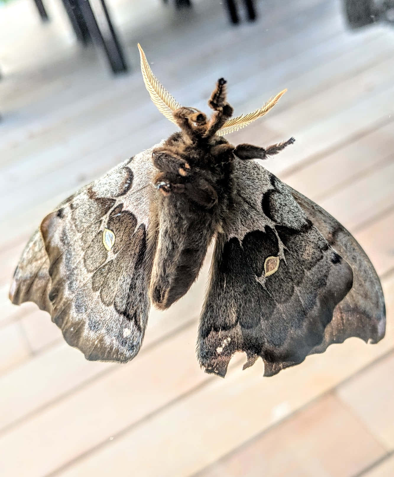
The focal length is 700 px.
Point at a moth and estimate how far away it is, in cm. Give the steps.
Location: (170, 239)
Edges: (38, 230), (376, 276)
Span in pixels = √((376 - 38)² + (276 - 230)²) = 341 px
Real span ≈ 10.5 cm
Distance = focal length × real span / span in pixels = 700 × 10.5 / 341 = 21.6 cm
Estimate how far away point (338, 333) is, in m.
0.219
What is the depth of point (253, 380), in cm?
25.8
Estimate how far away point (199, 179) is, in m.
0.201
